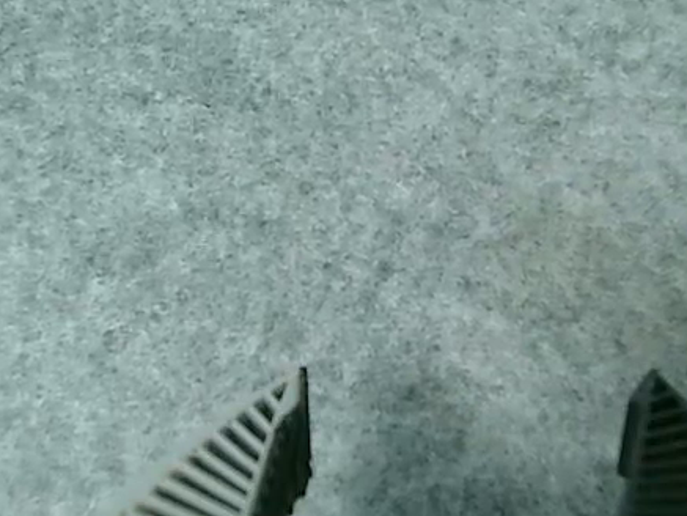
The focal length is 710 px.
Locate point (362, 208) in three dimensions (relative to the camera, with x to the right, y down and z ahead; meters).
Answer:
(0.004, -0.011, 0.152)

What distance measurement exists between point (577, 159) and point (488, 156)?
0.065 ft

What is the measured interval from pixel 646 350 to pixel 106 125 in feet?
0.40

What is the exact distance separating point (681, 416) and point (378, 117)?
0.09 m

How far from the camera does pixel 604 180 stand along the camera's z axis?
0.15 m

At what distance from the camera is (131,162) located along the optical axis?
0.509ft

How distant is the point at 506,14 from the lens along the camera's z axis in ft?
0.55

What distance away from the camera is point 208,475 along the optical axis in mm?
96

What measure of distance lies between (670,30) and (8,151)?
15.1 cm

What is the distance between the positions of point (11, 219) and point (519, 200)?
106 millimetres

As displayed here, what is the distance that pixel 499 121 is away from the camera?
15.8 cm

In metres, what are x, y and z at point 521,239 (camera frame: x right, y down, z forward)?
(0.037, -0.004, 0.150)

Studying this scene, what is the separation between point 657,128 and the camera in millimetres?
158

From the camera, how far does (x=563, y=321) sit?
0.474ft

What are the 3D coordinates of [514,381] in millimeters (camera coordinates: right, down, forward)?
(34, 24, 141)

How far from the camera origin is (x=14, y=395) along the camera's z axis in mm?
138

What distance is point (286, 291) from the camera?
0.15 m

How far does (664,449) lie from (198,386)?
8.3 cm
